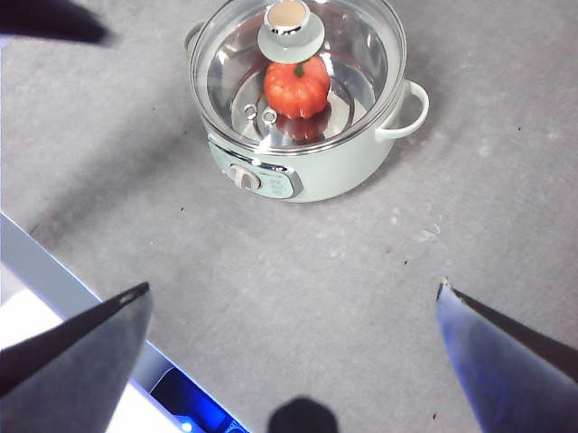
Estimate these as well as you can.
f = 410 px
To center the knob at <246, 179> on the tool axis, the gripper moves 6 cm to the left and 6 cm down.
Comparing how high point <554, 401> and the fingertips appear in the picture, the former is lower.
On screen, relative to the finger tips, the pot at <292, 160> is higher.
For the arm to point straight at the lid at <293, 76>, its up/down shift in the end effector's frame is 5 cm up.
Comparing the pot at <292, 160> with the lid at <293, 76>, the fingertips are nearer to the pot.
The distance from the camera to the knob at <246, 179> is 46 cm.
